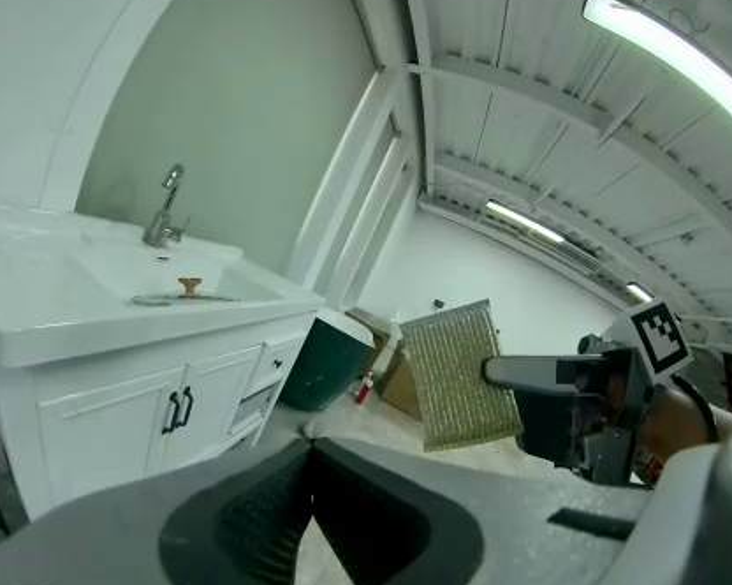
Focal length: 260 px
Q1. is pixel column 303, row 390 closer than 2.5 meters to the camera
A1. yes

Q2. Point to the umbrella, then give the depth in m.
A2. not visible

